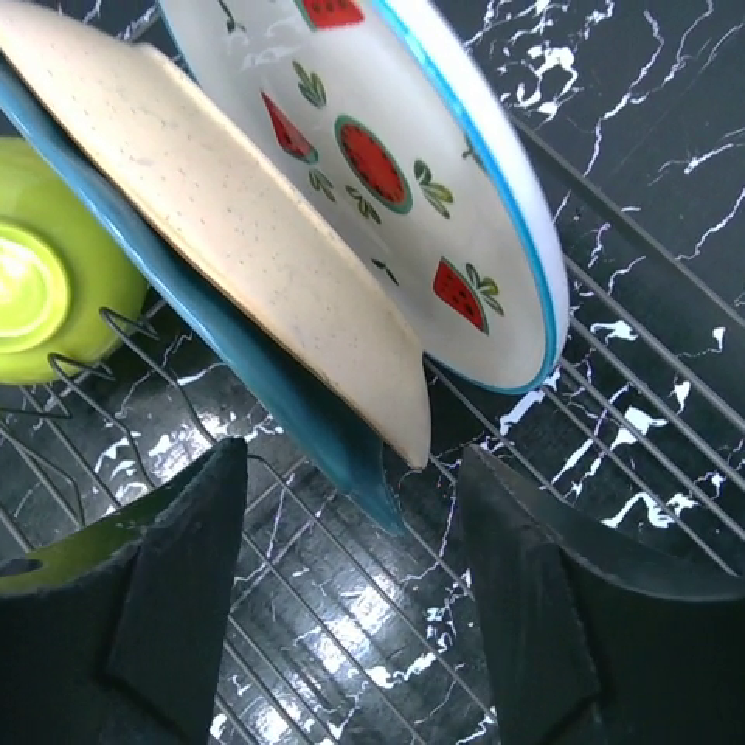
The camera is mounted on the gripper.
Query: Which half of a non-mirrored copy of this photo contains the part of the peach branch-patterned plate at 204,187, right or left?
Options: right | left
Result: left
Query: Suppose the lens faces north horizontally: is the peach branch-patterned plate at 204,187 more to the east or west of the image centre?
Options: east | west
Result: west
